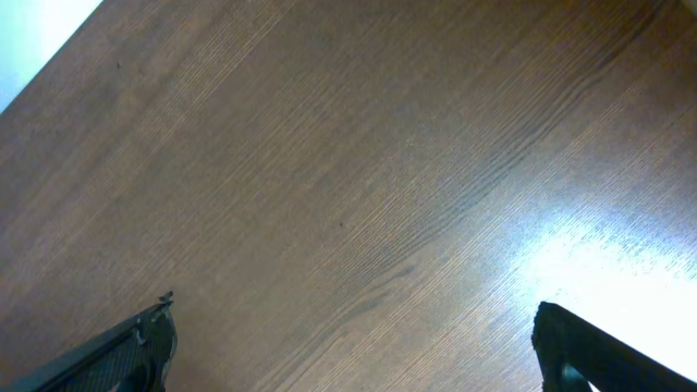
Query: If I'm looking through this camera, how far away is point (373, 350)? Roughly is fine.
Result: 37 centimetres.
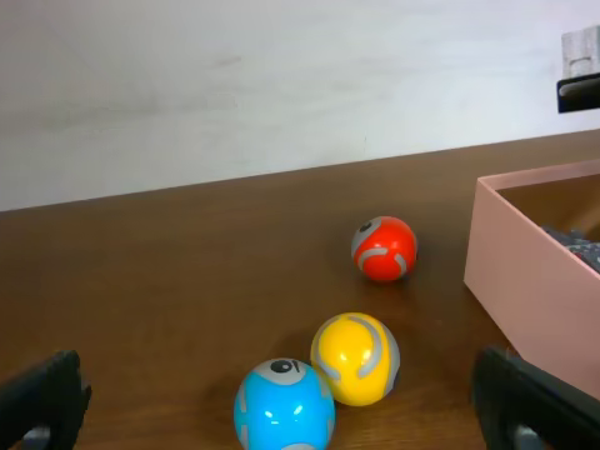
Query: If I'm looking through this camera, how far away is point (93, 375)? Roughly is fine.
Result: 32 centimetres.
